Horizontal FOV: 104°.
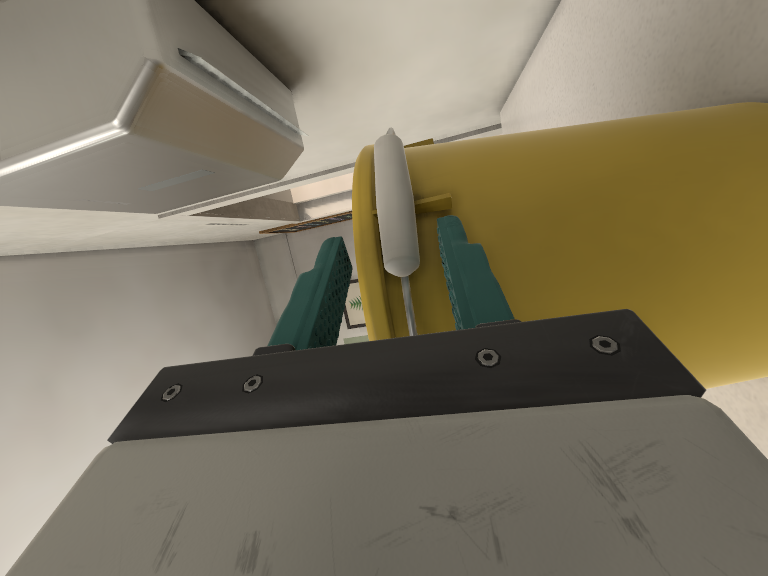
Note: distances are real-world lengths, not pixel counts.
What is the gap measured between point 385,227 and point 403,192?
2.2cm

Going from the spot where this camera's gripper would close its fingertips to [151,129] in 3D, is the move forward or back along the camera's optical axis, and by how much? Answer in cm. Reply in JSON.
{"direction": "forward", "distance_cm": 12.7}

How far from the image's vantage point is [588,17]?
359mm

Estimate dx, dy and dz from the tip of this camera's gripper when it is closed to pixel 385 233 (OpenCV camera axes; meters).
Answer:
(-0.003, -0.006, 0.000)

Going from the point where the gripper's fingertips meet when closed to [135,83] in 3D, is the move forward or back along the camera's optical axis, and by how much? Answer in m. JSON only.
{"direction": "forward", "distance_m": 0.096}

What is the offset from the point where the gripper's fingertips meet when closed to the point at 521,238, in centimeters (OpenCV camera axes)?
(7.1, -0.5, 1.4)

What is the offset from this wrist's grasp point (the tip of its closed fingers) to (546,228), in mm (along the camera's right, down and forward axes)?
(85, -11, 13)

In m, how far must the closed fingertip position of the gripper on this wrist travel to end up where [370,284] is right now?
0.027

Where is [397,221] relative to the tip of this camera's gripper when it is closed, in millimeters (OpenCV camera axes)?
(3, -11, -1)

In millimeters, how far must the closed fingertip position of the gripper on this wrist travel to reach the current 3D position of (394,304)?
36

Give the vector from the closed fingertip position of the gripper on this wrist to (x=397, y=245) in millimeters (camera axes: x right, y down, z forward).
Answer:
(2, 1, -6)

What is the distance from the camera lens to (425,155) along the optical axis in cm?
20.8

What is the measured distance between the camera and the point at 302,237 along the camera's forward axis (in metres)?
3.052

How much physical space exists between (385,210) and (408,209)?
0.47 inches

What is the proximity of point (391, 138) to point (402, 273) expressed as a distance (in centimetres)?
8.2

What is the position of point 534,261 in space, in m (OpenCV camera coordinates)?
(0.081, -0.014, 0.163)

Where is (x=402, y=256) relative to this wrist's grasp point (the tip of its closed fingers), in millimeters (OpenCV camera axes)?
(5, 7, -8)

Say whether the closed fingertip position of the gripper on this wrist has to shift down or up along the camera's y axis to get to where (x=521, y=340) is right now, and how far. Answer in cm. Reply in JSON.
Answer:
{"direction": "down", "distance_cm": 3.2}

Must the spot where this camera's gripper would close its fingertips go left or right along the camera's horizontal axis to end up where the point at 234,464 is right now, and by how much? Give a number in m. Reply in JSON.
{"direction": "left", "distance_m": 0.030}

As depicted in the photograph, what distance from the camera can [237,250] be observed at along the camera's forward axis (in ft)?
9.439
